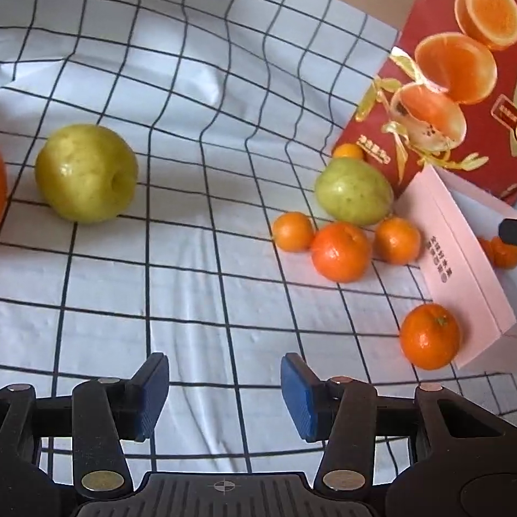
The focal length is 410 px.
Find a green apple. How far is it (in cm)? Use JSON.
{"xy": [353, 191], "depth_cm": 31.5}
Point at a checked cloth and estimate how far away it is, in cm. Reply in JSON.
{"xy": [167, 253], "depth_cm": 26.0}
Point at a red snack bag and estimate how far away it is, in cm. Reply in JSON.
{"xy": [490, 50], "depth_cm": 29.8}
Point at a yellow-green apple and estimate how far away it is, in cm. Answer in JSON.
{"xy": [86, 172], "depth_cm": 21.3}
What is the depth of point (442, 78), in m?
0.335
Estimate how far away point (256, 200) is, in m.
0.332
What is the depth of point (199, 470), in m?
0.175
